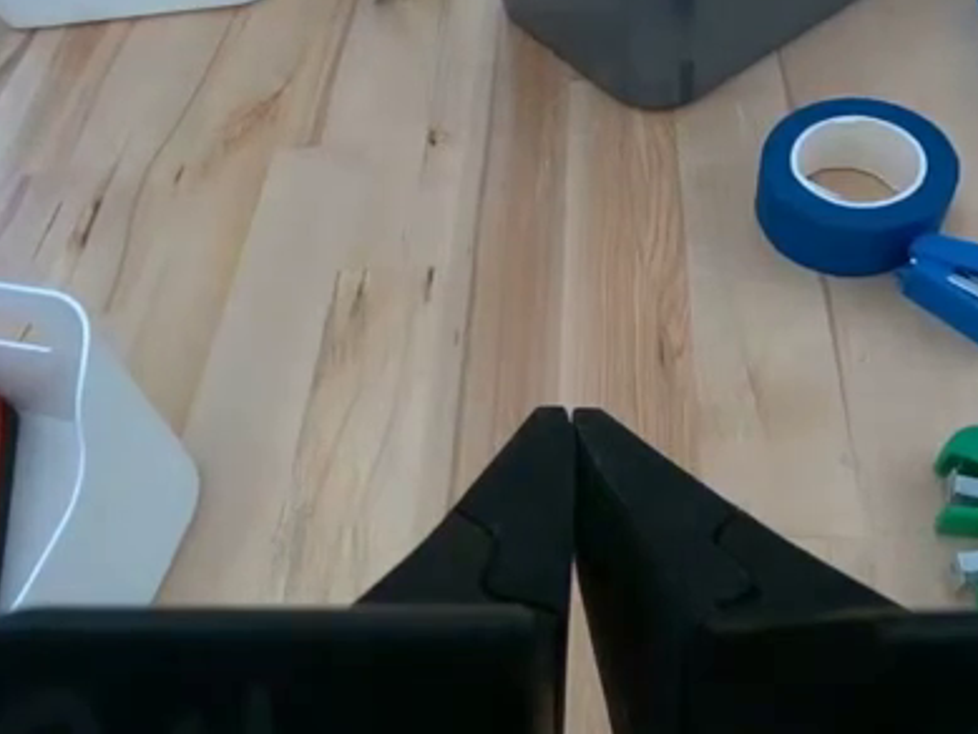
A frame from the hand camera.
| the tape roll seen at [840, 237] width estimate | 2.3 in |
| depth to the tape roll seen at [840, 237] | 10.3 in |
